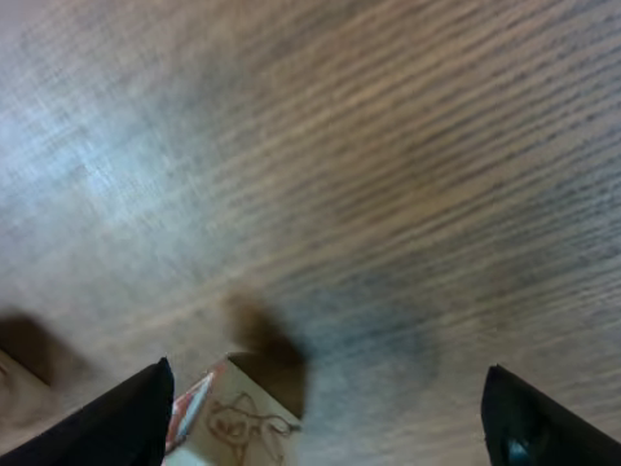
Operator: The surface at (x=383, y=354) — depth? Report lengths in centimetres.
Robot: About 11.0 cm from the camera.
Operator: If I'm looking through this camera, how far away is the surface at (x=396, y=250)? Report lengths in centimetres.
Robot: Estimated at 10.0 cm.
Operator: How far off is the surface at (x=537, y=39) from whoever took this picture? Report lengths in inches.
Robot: Estimated at 3.2 in.
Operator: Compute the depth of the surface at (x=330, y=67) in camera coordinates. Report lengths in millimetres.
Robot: About 88 mm from the camera.
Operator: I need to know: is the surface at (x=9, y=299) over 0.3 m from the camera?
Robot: No.
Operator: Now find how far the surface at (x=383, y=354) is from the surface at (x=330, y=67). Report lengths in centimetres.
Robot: I'd say 7.2 cm.
